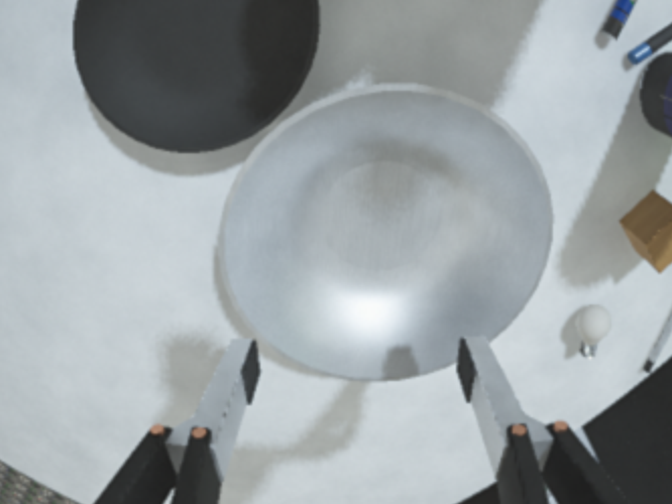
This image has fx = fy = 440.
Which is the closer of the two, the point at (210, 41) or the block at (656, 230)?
The point at (210, 41) is nearer the lens.
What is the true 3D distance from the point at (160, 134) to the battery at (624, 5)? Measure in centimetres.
They're about 25.2 cm apart.
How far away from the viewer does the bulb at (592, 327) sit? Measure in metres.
Close to 0.270 m.
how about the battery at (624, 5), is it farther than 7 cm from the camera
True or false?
true
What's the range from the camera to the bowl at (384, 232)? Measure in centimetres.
Looks like 24.9 cm.
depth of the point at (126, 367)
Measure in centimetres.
It's about 30.1 cm away.
